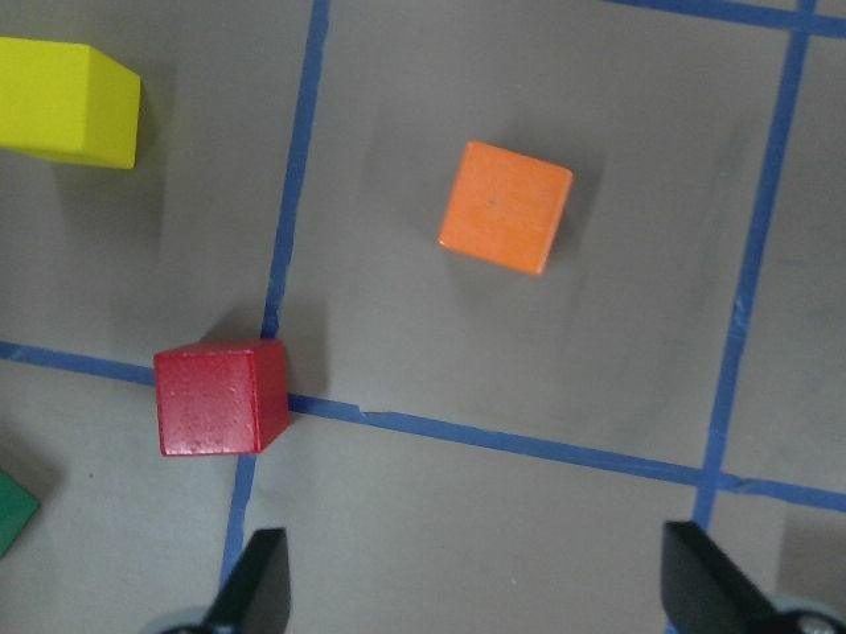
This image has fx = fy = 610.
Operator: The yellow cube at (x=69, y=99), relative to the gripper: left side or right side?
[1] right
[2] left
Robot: [2] left
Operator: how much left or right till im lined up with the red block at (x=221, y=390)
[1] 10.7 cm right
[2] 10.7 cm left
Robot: [2] 10.7 cm left
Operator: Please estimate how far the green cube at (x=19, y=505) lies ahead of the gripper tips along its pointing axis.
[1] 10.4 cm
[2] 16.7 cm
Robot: [2] 16.7 cm
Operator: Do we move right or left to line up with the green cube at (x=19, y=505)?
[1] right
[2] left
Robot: [2] left
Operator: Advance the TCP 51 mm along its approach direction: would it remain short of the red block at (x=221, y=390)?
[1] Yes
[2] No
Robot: [1] Yes
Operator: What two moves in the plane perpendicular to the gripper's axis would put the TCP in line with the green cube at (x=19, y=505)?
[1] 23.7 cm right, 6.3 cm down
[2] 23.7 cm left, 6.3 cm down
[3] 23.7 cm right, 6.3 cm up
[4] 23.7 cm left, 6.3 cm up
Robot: [2] 23.7 cm left, 6.3 cm down
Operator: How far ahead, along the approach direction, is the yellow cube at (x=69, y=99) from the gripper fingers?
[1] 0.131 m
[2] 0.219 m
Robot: [1] 0.131 m
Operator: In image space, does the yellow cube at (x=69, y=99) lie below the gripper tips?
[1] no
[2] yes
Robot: [1] no
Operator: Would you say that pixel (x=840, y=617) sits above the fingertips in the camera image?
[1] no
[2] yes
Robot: [1] no
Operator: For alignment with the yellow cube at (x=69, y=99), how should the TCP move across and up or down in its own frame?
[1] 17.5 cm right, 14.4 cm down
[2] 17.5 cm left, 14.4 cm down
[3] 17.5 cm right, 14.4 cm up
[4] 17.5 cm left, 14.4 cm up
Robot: [4] 17.5 cm left, 14.4 cm up
